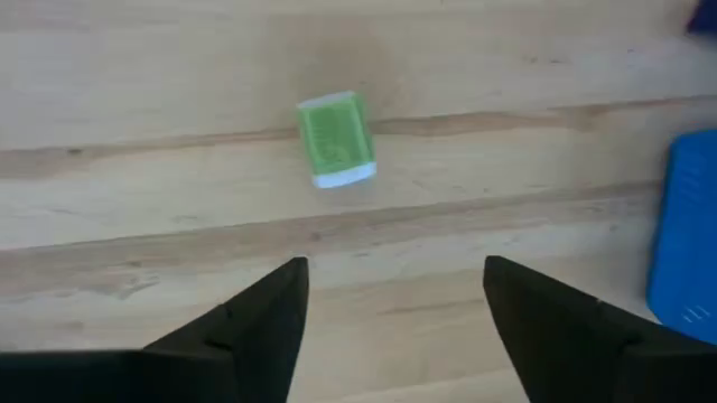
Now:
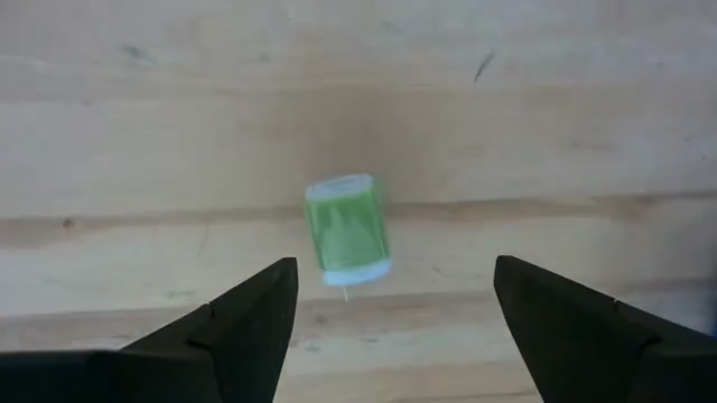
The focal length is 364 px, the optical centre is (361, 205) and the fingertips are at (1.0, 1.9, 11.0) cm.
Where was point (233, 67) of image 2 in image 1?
out of view
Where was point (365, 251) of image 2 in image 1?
[353, 154]
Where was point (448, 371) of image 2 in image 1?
[435, 281]
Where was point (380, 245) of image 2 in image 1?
[366, 149]
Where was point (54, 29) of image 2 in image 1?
out of view
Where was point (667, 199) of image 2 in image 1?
[614, 110]
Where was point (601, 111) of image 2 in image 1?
[551, 28]
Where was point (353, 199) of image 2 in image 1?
[340, 107]
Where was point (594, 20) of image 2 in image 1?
out of view
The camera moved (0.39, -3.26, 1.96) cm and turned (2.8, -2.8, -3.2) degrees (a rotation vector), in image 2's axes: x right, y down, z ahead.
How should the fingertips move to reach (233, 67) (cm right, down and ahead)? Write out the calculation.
Match in image 1: out of view, so can't triangulate
Estimated depth ~ 14.0 cm
Right of the camera = (x - centre x) * depth / focal length = (233 - 361) * 14.0 / 364 = -4.9 cm
Down from the camera = (y - centre y) * depth / focal length = (67 - 205) * 14.0 / 364 = -5.3 cm
From the fingertips = (right, down, depth) - fingertips = (-4.9, -5.3, 14.0) - (1.0, 1.9, 11.0) = (-5.9, -7.2, 3.0) cm
Between the fingers? no
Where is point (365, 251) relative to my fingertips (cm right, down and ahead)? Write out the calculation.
Match in image 1: (353, 154)
Lens distortion: small
Without the rotation = (353, 154) rotated by (-2.8, 2.8, 3.2) degrees = (373, 172)
Shift in y = 172 - 251 = -79 px
Pixels from centre = 172 - 205 = -33 px
Depth = (focal length * move down - pixels from centre * move ahead) / shift = (364 * (-3.26) - (-33) * 1.96) / (-79) = (-1186.64 - (-64.68)) / (-79) = -1121.96 / (-79) = 14.2 cm
Right of the camera = (x - centre x) * depth / focal length = (365 - 361) * 14.2 / 364 = 0.2 cm
Down from the camera = (y - centre y) * depth / focal length = (251 - 205) * 14.2 / 364 = 1.8 cm
From the fingertips = (right, down, depth) - fingertips = (0.2, 1.8, 14.2) - (1.0, 1.9, 11.0) = (-0.8, -0.1, 3.2) cm
Between the fingers? no
